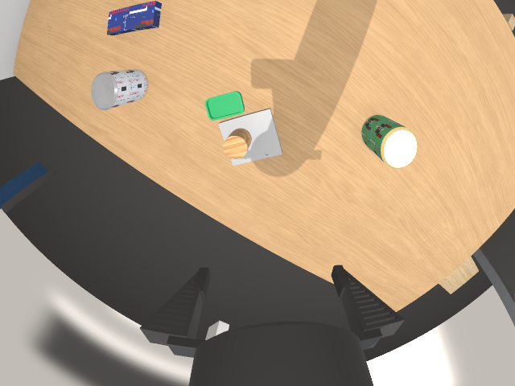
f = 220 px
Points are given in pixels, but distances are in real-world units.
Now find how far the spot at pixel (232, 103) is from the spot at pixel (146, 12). Roughly 10.8 inches.
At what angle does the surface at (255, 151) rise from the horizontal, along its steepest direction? Roughly 0 deg.
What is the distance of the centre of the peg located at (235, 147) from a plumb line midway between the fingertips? Roughly 3.1 inches.
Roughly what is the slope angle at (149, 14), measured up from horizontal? Roughly 1 deg.
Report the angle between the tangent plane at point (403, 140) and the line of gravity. Roughly 90 deg.
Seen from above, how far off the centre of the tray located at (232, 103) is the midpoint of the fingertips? Roughly 5.1 inches.
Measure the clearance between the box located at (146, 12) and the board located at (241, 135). Roughly 9.9 inches.
